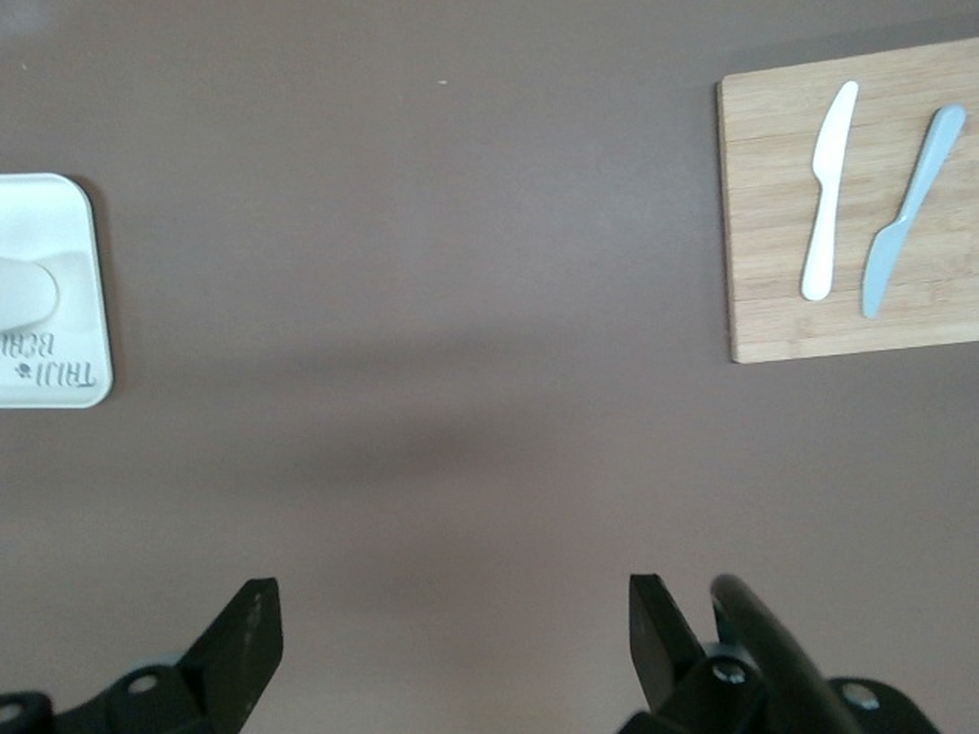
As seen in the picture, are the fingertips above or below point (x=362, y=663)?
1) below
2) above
2)
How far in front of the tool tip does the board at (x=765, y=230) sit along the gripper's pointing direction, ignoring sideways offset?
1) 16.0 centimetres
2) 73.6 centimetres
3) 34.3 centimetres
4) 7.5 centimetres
3)
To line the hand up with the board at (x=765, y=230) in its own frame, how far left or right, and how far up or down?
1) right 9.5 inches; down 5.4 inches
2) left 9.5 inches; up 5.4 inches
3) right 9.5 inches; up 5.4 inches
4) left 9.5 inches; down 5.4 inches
3)
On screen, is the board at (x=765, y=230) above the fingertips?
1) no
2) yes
2)
